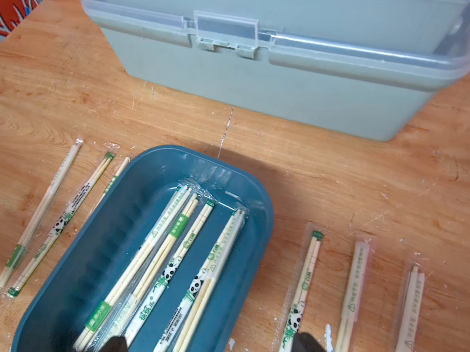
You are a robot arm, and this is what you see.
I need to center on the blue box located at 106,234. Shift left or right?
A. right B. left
B.
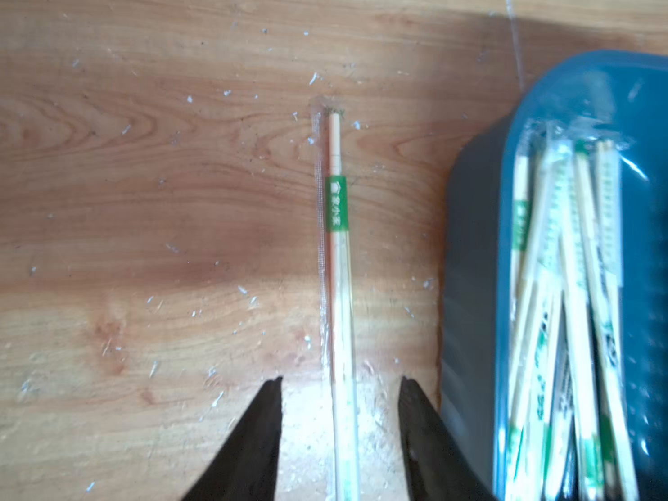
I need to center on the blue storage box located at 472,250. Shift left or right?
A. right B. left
A.
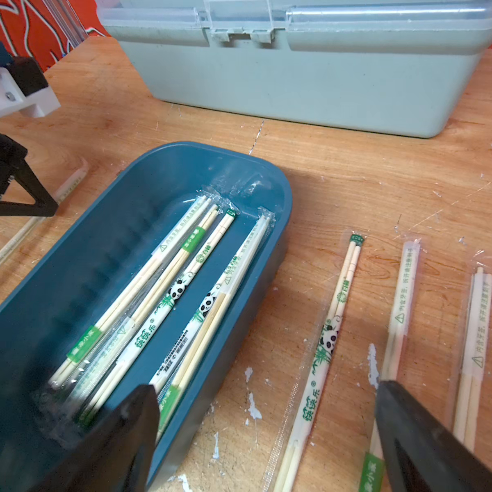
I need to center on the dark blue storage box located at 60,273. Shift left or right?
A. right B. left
B.
